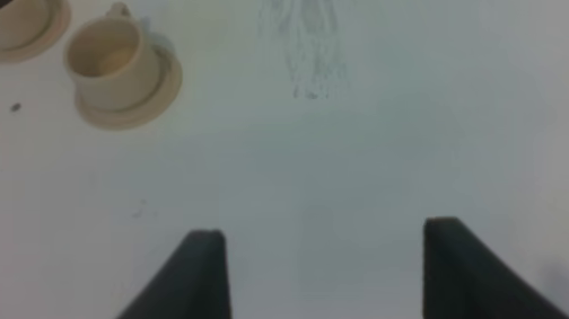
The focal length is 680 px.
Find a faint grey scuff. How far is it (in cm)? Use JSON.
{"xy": [297, 16], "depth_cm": 51.6}
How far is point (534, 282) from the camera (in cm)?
36.6
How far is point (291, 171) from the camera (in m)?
0.431
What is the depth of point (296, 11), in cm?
51.9
